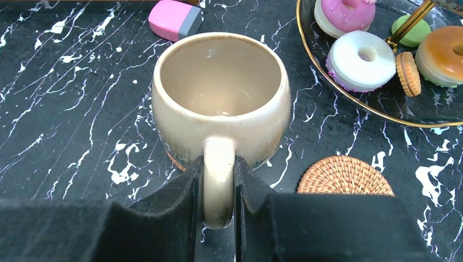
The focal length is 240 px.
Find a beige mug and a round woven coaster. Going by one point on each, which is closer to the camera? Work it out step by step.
Beige mug: pixel (220, 101), depth ≈ 20.5 cm
Round woven coaster: pixel (339, 174), depth ≈ 22.8 cm
Depths: 20.5 < 22.8
Closer to the camera: beige mug
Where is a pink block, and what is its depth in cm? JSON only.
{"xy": [169, 12], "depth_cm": 26.5}
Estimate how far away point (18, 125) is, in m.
0.232
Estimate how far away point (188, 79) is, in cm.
18.4
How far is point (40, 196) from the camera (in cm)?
21.1
